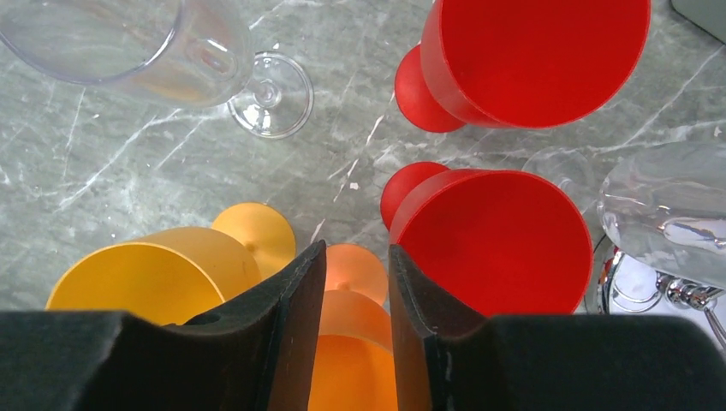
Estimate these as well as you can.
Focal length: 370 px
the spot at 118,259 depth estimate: 16.6 cm
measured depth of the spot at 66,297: 15.6 cm
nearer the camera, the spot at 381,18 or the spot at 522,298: the spot at 522,298
